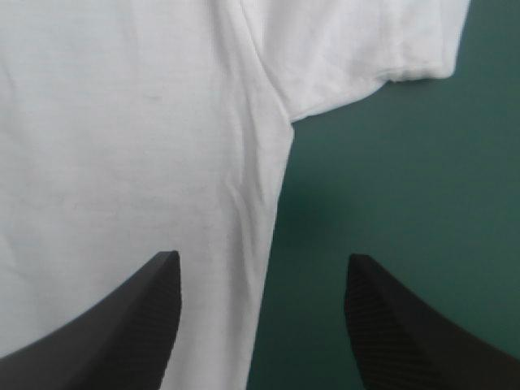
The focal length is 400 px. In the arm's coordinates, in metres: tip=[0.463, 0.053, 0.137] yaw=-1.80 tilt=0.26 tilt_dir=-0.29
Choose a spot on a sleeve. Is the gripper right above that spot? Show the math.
Sleeve: pixel (382, 41)
Going straight down, the gripper lands at: (259, 233)
Offset right in the image ≈ 0.051 m
Offset up in the image ≈ 0.086 m
Image right, in the arm's axes = (cos(yaw), sin(yaw)) = (cos(-1.80), sin(-1.80)) = (-0.227, -0.974)
Image up, in the arm's axes = (-sin(yaw), cos(yaw)) = (0.974, -0.227)
Move = offset right × image right + offset up × image up = 0.051 × (-0.227, -0.974) + 0.086 × (0.974, -0.227) = (0.072, -0.069) m
New position = tip + move = (0.463, 0.053) + (0.072, -0.069) = (0.535, -0.016) m
Length of the move = √(0.072² + (-0.069)²) = 0.100 m
Lined up (within 0.02 m)? 0.100 ≥ 0.02, so no
